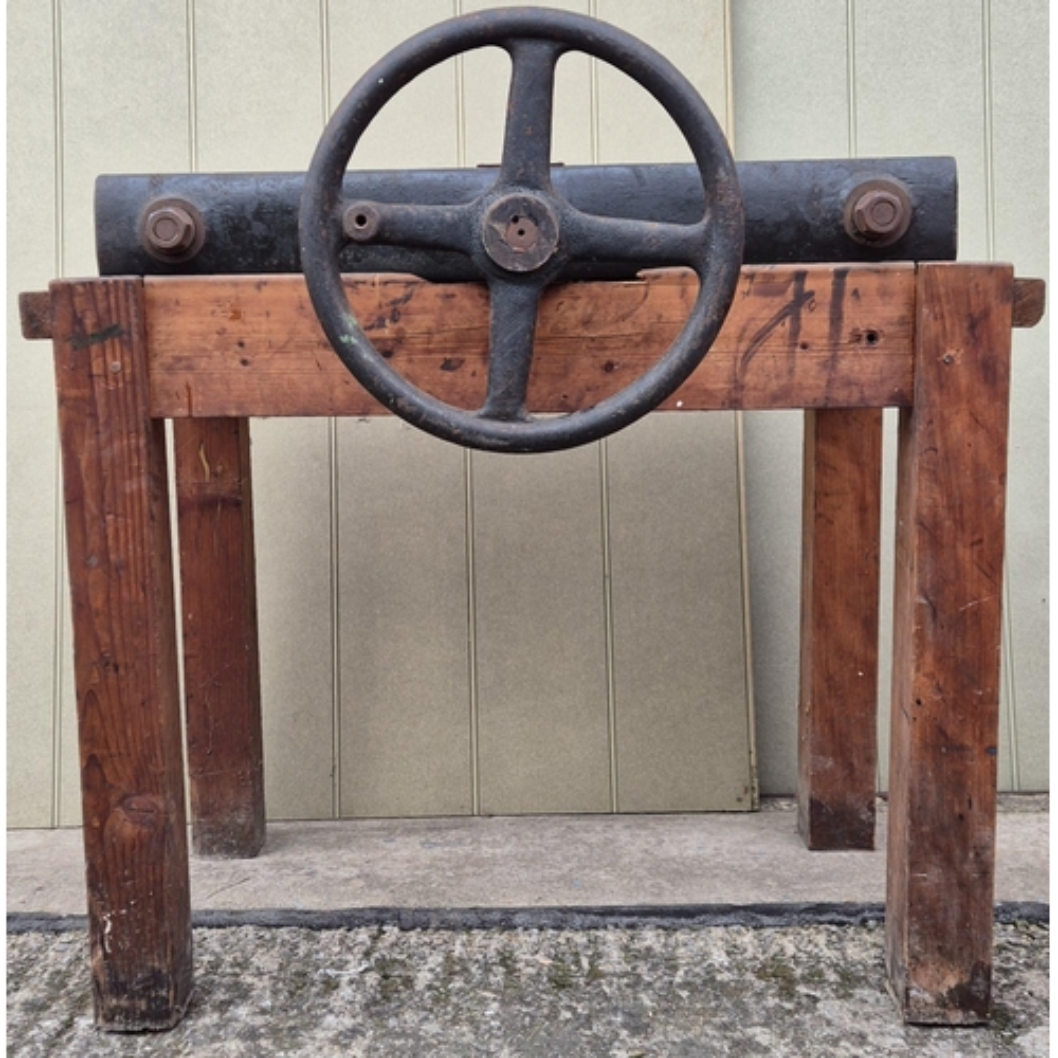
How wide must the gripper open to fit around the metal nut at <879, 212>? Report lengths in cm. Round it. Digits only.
6
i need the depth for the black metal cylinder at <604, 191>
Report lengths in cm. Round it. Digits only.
176
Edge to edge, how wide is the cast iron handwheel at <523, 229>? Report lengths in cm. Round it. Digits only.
38
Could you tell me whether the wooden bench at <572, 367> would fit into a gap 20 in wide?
No.
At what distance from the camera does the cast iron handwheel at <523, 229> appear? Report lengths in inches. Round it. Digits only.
61
